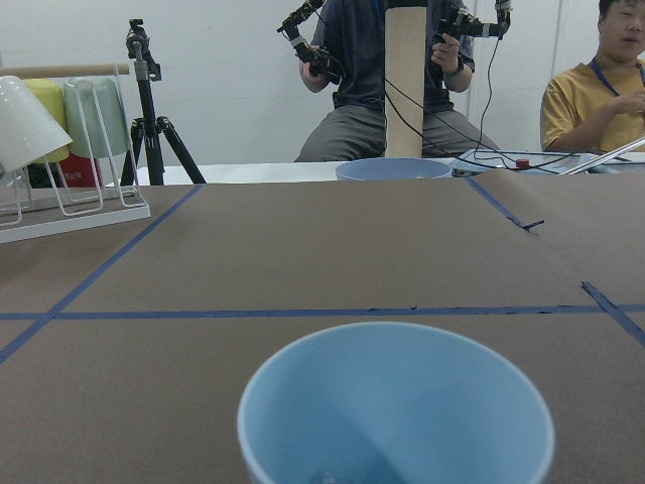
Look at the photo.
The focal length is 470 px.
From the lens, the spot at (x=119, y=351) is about 30.0 cm away.
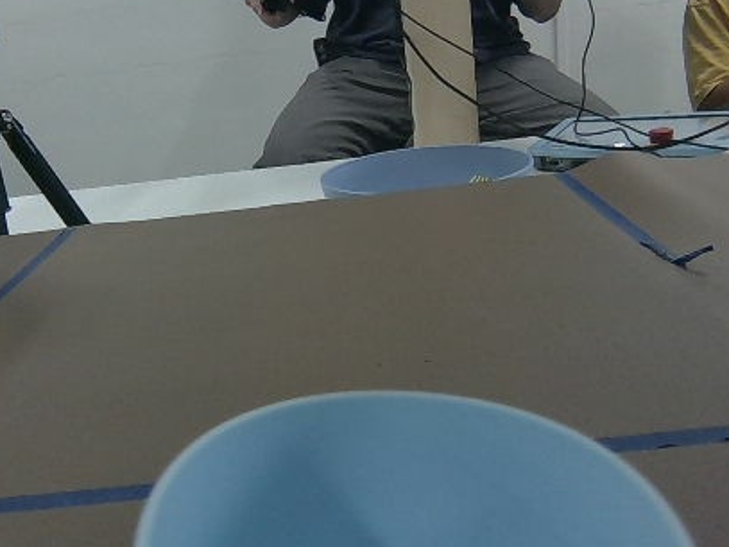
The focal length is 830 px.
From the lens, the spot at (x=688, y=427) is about 30.5 cm away.
